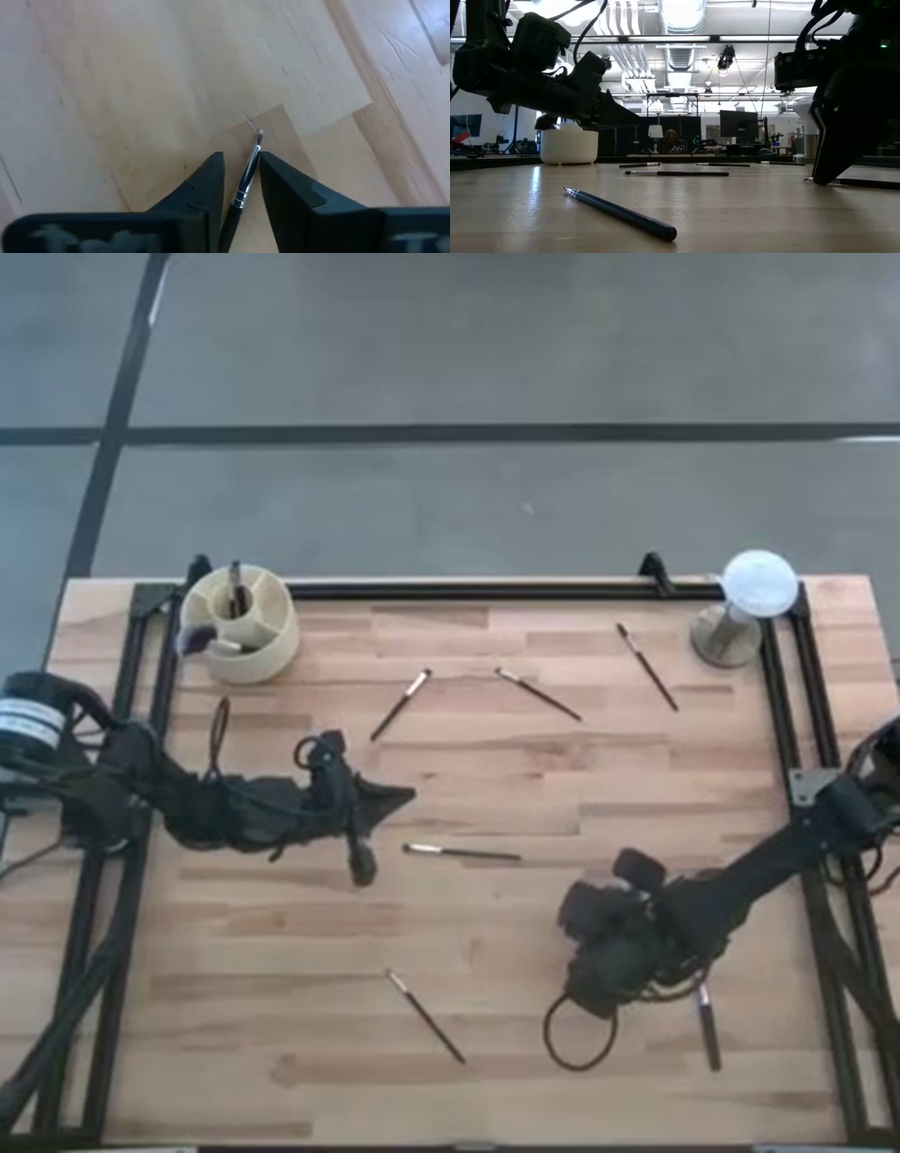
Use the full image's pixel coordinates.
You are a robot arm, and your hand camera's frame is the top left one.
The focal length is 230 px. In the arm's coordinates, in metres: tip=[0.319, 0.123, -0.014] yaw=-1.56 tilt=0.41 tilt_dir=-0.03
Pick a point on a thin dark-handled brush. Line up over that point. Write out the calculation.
Thin dark-handled brush: at (247, 172)
Where the gripper would land: (245, 162)
Gap right in the image ≈ 0.000 m
Gap up in the image ≈ -0.004 m
Image right, in the arm's axes = (cos(yaw), sin(yaw)) = (cos(-1.56), sin(-1.56)) = (0.011, -1.000)
Image up, in the arm's axes = (-sin(yaw), cos(yaw)) = (1.000, 0.011)
Move = gap right × image right + gap up × image up = 0.000 × (0.011, -1.000) + (-0.004) × (1.000, 0.011) = (-0.004, 0.000) m
Target = tip + move = (0.319, 0.123) + (-0.004, 0.000) = (0.315, 0.123) m
Distance to move = √((-0.004)² + 0.000²) = 0.004 m
Lined up to begin with (within 0.02 m)? 0.004 < 0.02, so yes
